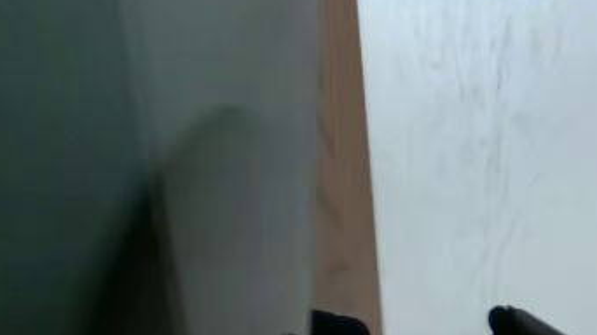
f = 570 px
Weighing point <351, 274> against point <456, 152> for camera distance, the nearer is point <456, 152>.
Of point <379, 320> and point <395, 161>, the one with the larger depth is point <379, 320>.
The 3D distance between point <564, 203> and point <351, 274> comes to twenty-eight centimetres.
